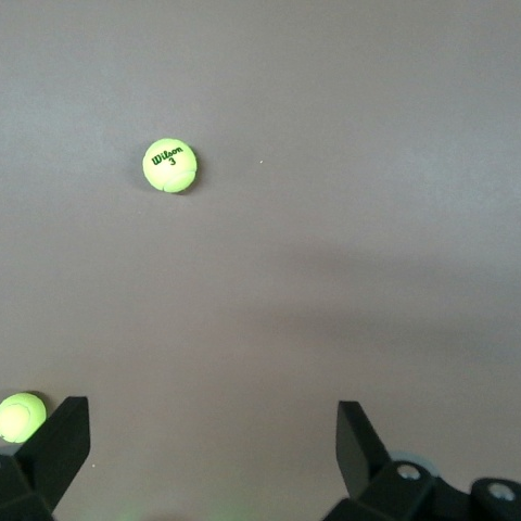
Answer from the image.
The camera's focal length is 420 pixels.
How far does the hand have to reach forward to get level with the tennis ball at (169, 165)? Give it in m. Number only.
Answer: 0.370
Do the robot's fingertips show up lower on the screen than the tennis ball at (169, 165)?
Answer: yes
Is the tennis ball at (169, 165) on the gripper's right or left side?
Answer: left
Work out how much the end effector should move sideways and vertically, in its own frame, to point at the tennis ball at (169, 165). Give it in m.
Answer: left 0.077, then up 0.154
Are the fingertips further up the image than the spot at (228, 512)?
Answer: yes
